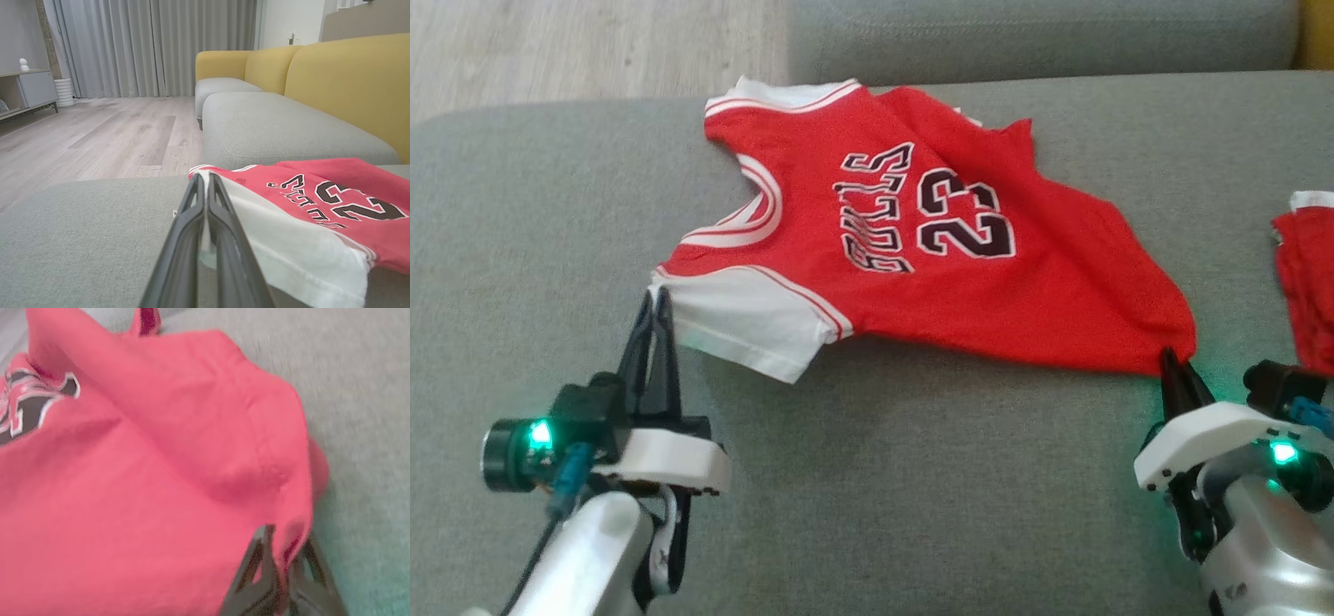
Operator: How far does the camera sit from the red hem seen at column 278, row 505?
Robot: 108 millimeters
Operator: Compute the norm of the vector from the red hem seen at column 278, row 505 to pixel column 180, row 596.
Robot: 39 millimeters
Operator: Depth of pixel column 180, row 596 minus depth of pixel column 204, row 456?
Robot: -26 millimeters
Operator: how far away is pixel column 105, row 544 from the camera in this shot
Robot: 134 millimeters
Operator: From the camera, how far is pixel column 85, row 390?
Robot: 218 millimeters
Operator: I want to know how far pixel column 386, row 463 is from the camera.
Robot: 115 millimeters
